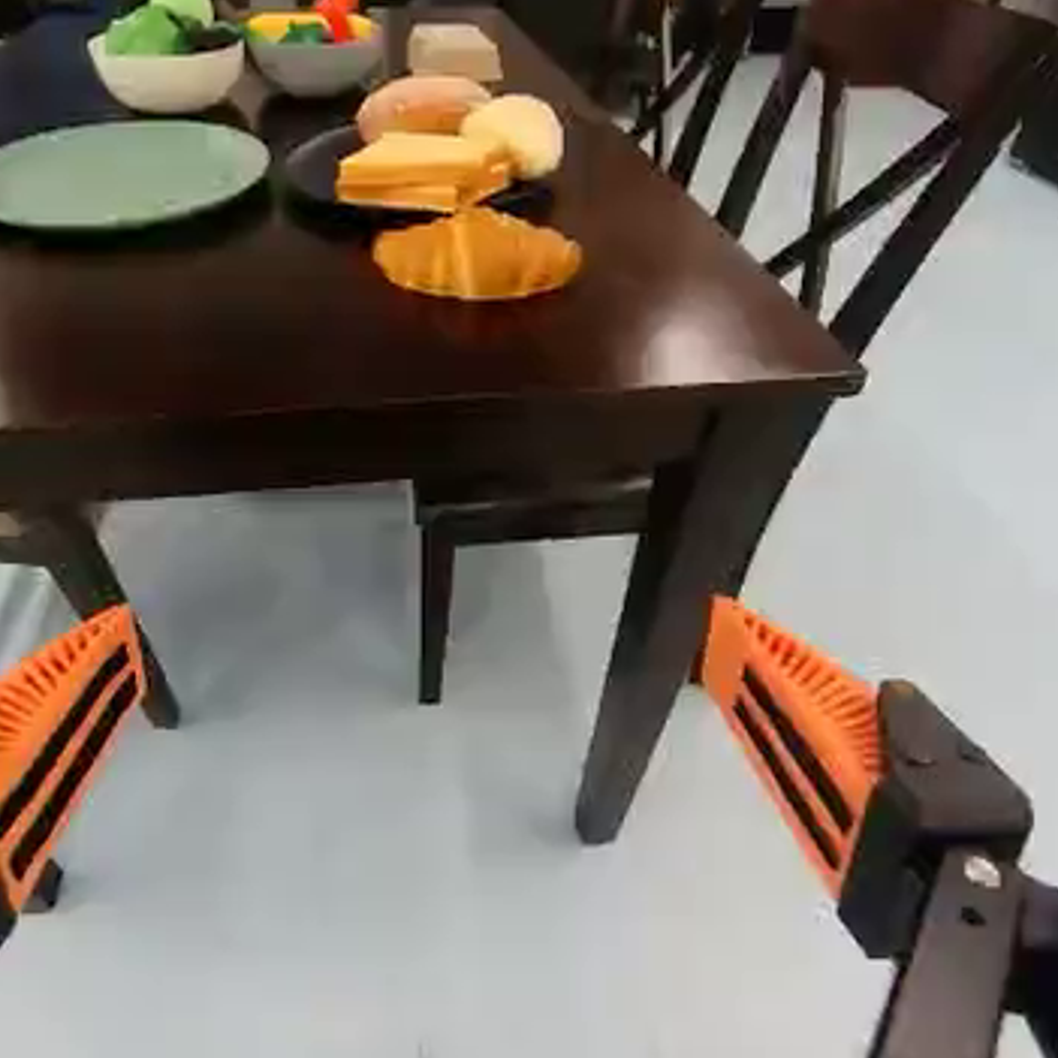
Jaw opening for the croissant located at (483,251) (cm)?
around 6.0 cm
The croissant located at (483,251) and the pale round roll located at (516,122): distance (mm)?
around 224 mm
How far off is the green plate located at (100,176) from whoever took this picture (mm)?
around 636 mm
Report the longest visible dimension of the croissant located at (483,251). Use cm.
around 14.1 cm
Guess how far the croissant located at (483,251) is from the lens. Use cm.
around 47.3 cm
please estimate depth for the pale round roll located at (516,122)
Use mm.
around 626 mm
